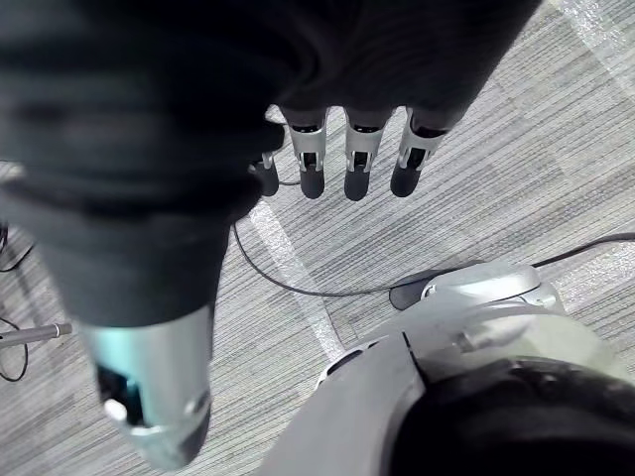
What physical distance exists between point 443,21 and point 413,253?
1.794 ft

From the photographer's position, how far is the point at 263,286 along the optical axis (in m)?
0.668

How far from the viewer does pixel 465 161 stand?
0.547 metres

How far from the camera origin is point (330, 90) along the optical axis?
7.5 cm

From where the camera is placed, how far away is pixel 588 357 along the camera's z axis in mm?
155

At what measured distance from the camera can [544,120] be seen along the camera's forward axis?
51.4cm

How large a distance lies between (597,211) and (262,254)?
24.19 inches

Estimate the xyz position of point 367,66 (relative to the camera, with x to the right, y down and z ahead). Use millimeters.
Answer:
(13, -42, 68)

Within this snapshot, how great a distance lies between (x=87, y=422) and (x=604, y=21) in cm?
142.8

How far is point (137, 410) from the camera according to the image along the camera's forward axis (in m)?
0.066

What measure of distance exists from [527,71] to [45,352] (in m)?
1.321

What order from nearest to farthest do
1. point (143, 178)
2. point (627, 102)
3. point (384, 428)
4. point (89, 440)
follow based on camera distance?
1. point (143, 178)
2. point (384, 428)
3. point (627, 102)
4. point (89, 440)

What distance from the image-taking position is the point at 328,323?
62.8cm

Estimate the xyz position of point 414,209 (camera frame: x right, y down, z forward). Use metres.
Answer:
(0.199, -0.078, 0.573)

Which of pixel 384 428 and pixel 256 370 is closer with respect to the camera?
pixel 384 428

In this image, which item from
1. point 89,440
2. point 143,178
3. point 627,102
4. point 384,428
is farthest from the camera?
point 89,440

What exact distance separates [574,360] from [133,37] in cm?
18.6

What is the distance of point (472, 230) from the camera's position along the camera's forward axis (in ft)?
1.788

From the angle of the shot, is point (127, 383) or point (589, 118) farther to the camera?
point (589, 118)

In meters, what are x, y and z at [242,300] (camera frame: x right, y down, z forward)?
(-0.154, 0.116, 0.683)

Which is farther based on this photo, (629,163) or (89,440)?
(89,440)

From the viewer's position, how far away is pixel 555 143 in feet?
1.674

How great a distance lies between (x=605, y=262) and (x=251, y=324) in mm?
668
